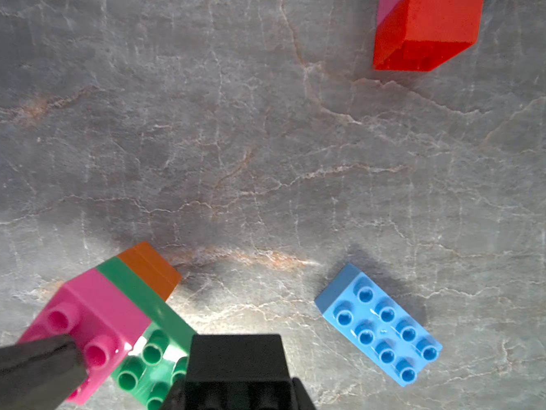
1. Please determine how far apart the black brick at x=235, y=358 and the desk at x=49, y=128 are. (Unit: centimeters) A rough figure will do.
16cm
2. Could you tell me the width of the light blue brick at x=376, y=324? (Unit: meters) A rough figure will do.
0.03m
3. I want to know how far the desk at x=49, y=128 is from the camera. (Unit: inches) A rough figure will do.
6in
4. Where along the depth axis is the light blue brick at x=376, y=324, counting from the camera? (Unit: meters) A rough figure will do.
0.15m
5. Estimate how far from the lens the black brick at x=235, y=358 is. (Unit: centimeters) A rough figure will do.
9cm
